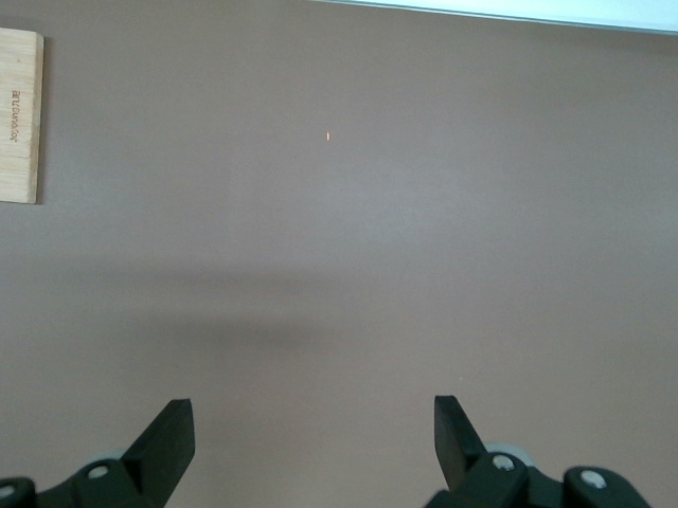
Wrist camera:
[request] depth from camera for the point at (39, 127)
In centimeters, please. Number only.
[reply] 58.1
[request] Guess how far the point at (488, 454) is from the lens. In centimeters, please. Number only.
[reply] 10.9
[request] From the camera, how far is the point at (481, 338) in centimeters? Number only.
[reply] 60.9
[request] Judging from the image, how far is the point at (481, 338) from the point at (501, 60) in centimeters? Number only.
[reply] 40.8
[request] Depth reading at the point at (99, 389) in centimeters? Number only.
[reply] 60.1
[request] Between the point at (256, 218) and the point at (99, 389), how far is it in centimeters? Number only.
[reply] 34.6
